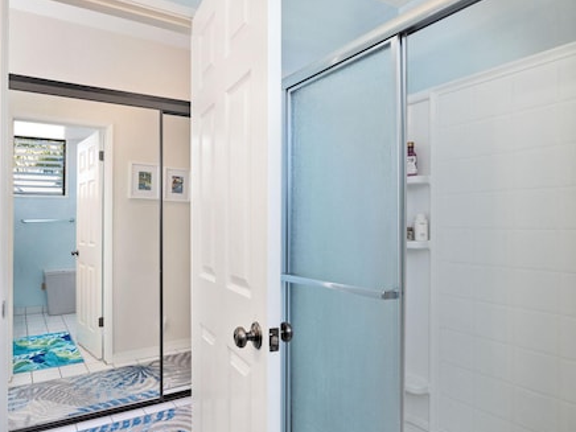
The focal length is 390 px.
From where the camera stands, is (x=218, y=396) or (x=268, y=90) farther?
(x=218, y=396)

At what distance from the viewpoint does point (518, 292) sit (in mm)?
1921

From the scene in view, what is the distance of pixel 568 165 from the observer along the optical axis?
178 centimetres

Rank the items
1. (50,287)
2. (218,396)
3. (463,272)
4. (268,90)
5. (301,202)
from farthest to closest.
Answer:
(50,287) > (463,272) > (301,202) > (218,396) > (268,90)

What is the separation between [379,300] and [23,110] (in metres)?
2.70

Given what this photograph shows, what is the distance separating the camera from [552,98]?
1.85 meters

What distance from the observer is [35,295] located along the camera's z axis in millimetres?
3438

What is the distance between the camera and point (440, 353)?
217 centimetres

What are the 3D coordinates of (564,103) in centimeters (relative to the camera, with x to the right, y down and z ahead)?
(114, -46, 181)

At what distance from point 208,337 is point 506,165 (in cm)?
158

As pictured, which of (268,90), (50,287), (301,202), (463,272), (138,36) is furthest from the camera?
(50,287)

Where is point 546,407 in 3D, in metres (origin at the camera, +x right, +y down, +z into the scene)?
(1.11, 0.84, 1.80)

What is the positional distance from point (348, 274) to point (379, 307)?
0.17 m

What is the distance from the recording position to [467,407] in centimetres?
205

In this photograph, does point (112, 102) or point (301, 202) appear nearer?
point (301, 202)

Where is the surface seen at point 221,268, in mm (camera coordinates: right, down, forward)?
(-223, 175, 1242)

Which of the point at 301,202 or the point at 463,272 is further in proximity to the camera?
the point at 463,272

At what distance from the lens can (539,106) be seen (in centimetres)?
189

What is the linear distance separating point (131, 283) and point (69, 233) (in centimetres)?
107

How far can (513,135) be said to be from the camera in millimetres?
1964

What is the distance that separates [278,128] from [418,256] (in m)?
1.58

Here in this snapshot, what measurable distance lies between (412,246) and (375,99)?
1013mm

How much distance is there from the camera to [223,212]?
122cm
